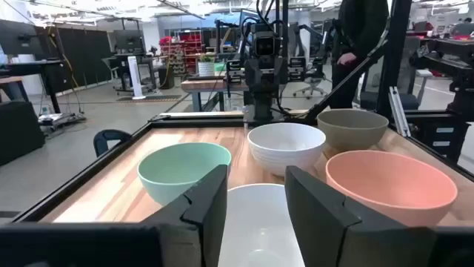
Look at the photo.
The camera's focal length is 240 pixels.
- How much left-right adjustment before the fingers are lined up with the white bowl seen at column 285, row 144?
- 92 millimetres to the right
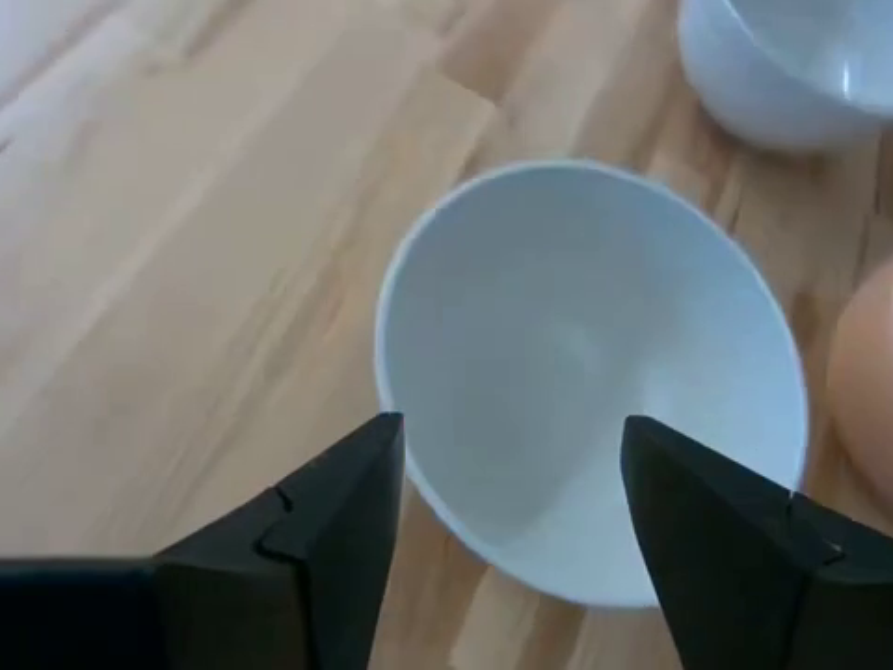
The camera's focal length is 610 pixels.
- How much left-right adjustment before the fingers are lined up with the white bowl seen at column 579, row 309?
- 39 millimetres to the right
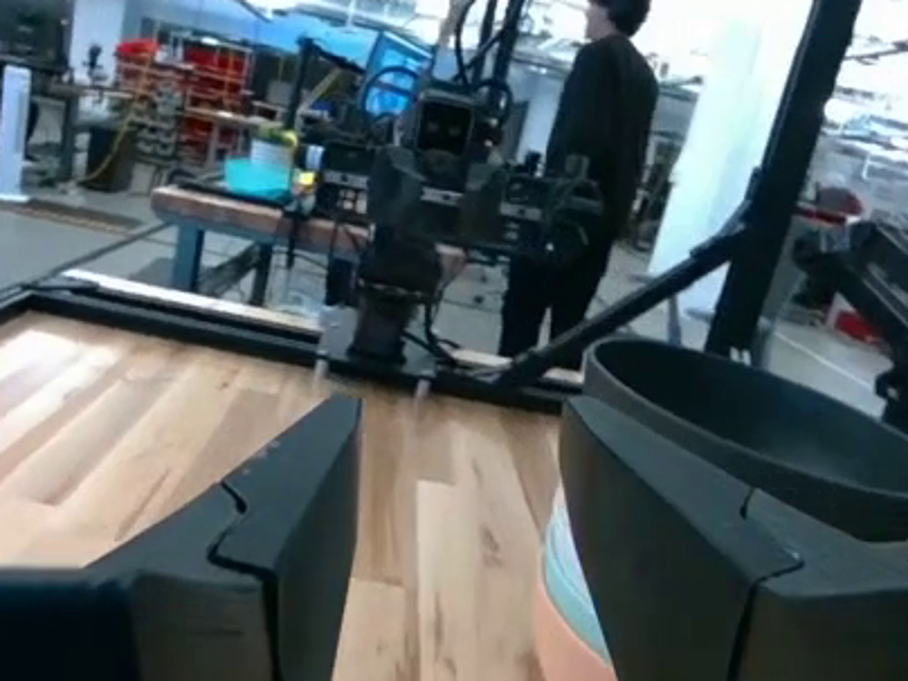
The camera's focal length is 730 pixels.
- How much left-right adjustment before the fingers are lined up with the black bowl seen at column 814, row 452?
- 186 millimetres to the right
